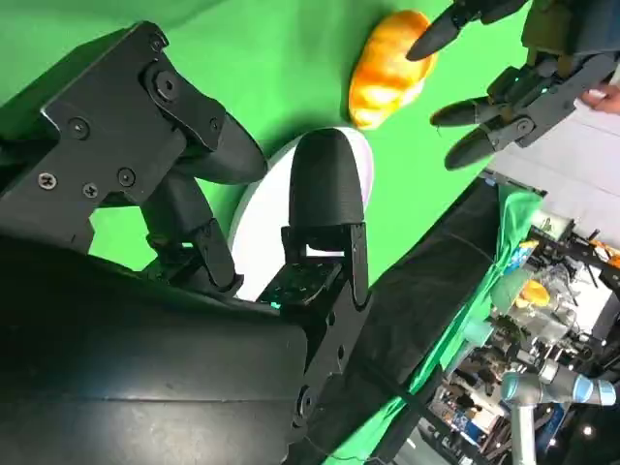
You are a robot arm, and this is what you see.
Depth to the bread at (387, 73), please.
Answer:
30 centimeters
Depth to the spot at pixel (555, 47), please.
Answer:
22 centimeters
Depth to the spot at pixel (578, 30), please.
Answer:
20 centimeters
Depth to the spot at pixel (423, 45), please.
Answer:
27 centimeters
